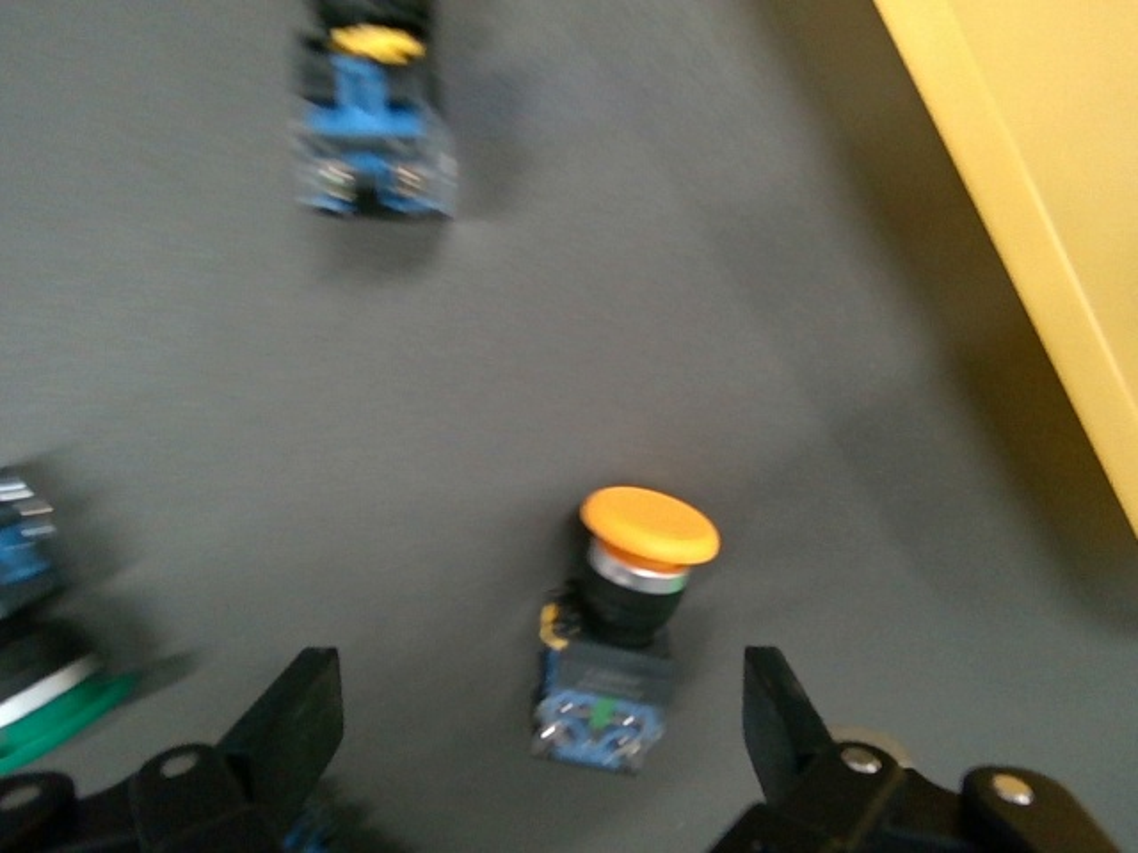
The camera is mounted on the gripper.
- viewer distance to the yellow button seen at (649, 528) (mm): 187
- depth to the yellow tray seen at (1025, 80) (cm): 19
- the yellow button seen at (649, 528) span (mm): 40
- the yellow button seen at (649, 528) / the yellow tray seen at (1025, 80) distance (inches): 6
